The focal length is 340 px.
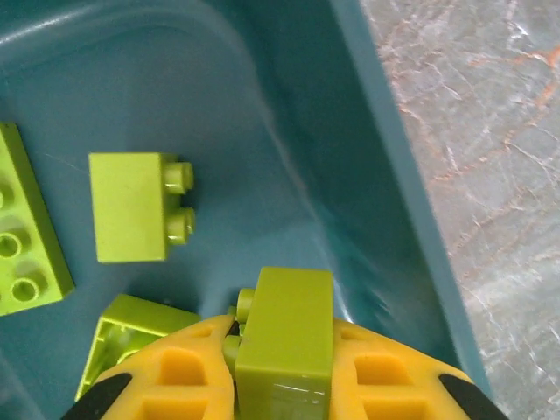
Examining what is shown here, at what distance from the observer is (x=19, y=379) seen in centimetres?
12.8

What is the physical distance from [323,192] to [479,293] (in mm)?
90

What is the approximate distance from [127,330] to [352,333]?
3.03 inches

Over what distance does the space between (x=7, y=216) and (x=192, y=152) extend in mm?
65

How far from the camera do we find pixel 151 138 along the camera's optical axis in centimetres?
12.4

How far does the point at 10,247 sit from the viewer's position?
11.5cm

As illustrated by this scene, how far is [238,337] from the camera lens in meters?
0.077

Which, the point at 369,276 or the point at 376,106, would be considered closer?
the point at 376,106

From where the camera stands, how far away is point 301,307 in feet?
0.252

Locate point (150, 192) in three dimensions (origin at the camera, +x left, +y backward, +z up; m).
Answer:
(0.038, -0.097, 0.004)

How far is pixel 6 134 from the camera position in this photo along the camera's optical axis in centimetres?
11.2

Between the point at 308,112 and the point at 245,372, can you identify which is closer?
the point at 245,372

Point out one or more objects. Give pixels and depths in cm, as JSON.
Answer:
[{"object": "green brick", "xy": [284, 332], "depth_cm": 7.1}]

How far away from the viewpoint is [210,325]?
0.274 feet

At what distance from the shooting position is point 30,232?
115mm

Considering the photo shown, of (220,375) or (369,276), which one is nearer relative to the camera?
(220,375)

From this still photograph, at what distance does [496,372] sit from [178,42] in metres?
0.201

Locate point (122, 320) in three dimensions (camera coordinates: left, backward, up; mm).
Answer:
(52, -110, -37)
